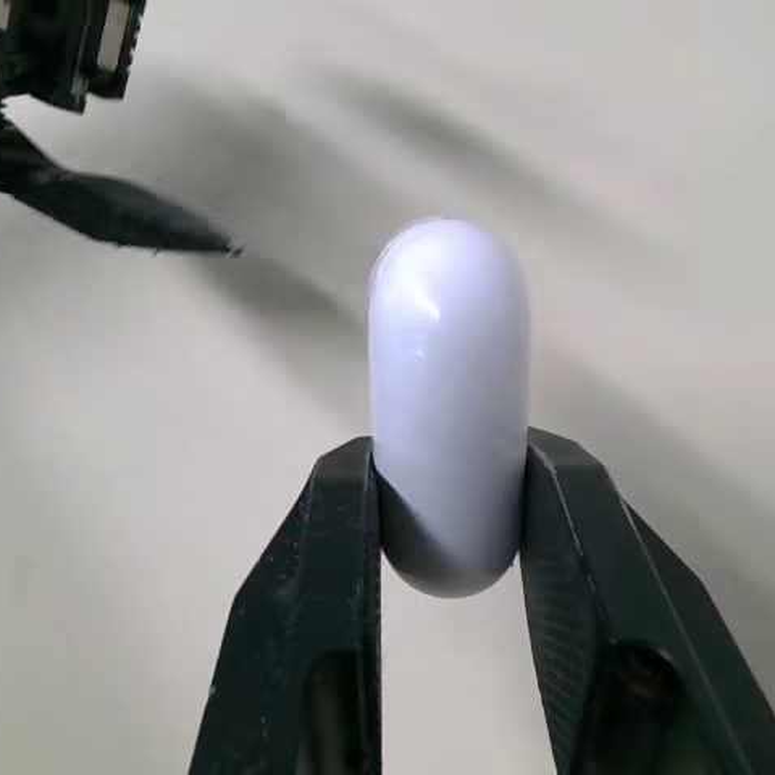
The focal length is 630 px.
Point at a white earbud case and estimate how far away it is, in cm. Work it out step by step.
Pixel: (451, 370)
Edge pixels: (370, 407), (527, 407)
Size in pixels = 527 - 370 = 157 px
Physical size ≈ 2.0 cm
Depth = focal length · physical size / size in pixels = 630 · 2.0 / 157 = 8.0 cm
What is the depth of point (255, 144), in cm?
25.8
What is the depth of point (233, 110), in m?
0.27
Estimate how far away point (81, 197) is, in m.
0.16
